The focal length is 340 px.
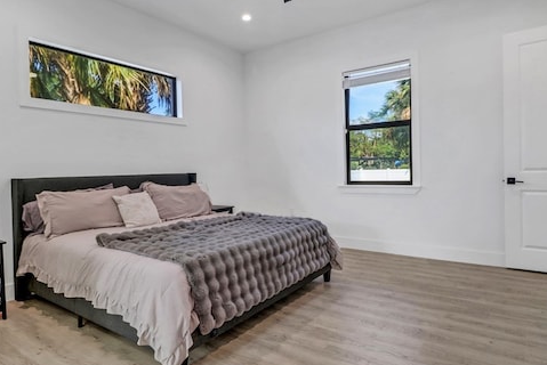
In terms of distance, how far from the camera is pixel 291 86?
5.12 m

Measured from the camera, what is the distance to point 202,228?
2942mm

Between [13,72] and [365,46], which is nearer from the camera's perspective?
[13,72]

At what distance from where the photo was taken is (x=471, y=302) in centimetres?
272

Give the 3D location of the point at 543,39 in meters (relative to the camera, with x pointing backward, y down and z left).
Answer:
(-3.34, -1.36, -2.56)

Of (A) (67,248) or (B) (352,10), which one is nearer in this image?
(A) (67,248)

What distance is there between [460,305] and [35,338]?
3044 mm

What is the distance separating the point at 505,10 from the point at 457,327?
10.7ft

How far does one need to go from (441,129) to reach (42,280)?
4.18 metres

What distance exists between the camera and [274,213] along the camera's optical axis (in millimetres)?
5350

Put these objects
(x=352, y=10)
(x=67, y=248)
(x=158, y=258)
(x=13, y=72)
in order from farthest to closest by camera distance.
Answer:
(x=352, y=10)
(x=13, y=72)
(x=67, y=248)
(x=158, y=258)

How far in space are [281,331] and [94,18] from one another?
3586 mm

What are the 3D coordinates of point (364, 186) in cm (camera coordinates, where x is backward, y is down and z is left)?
(-450, 5, -119)

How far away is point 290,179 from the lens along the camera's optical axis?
5187 mm

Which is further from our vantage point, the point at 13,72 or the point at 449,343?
the point at 13,72

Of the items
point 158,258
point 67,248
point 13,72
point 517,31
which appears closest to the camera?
point 158,258

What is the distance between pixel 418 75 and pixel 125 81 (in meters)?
3.43

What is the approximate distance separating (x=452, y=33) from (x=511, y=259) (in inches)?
98.4

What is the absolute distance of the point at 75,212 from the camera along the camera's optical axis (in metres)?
2.88

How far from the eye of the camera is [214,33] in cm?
475

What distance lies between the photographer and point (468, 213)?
3.83 meters

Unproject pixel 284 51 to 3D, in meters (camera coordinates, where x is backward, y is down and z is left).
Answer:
(-5.18, -1.95, -0.17)

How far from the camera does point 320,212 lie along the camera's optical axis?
492 centimetres
